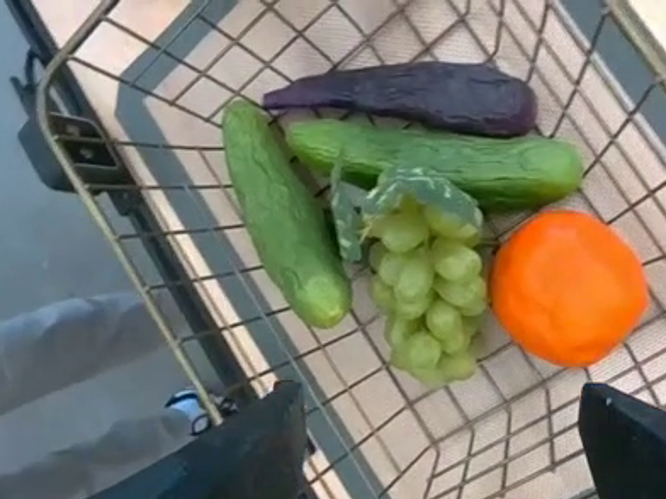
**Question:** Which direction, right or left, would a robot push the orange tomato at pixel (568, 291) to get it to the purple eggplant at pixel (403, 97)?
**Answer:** left

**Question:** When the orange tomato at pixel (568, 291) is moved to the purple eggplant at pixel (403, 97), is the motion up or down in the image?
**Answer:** up

